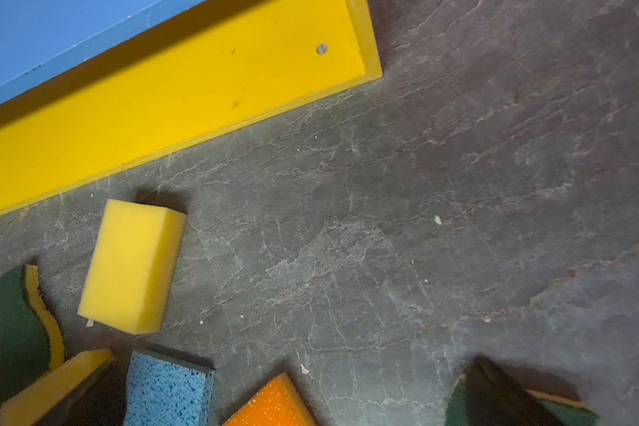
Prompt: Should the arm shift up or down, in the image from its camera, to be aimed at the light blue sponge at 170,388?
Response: down

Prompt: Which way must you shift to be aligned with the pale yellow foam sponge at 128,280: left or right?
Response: left

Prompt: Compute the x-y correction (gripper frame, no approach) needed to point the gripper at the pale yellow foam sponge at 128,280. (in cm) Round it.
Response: 14 to the left, 11 down

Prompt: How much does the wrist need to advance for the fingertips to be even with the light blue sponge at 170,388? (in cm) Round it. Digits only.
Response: 12

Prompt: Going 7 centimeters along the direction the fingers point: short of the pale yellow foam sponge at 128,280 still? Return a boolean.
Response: true

